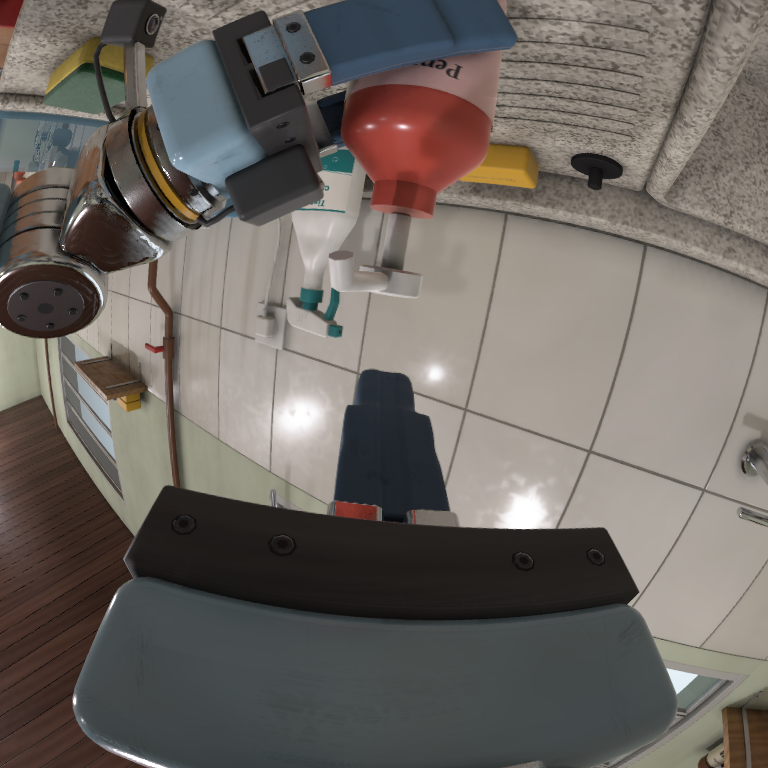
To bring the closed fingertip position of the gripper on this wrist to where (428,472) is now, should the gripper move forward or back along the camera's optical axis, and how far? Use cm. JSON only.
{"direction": "back", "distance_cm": 5.8}

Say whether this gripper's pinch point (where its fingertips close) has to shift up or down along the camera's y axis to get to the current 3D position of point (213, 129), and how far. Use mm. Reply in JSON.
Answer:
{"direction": "up", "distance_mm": 89}

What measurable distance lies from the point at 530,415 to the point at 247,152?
1.630ft

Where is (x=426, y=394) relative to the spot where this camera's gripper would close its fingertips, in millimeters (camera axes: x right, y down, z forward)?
(69, 10, 438)

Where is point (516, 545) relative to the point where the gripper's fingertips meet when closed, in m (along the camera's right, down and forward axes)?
(0.027, 0.024, -0.089)

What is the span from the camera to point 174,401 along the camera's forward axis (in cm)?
101.0

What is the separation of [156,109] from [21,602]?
7.373 feet

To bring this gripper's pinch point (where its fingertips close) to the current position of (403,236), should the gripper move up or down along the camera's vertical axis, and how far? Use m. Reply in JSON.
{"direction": "up", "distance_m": 0.070}

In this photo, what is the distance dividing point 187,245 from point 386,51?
0.96 m

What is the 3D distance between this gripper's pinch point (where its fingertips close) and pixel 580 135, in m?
0.31

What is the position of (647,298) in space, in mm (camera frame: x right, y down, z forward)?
(346, -112, 400)

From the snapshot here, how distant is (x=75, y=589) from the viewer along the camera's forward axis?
1.19 metres

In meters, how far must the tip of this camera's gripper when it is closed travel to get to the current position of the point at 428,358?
0.43

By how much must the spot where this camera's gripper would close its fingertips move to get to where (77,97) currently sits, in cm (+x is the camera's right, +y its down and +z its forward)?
(-25.1, -24.3, 1.4)

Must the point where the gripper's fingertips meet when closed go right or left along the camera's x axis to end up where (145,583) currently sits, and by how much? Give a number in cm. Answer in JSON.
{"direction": "left", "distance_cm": 3.5}

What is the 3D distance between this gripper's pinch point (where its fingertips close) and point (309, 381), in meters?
0.57

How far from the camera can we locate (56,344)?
6.258 feet

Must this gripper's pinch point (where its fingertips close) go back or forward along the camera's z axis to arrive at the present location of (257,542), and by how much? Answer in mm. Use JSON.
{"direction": "back", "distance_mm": 97}

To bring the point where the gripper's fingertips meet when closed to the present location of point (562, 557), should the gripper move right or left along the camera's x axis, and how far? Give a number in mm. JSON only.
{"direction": "right", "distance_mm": 36}

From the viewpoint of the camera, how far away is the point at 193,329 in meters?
0.89
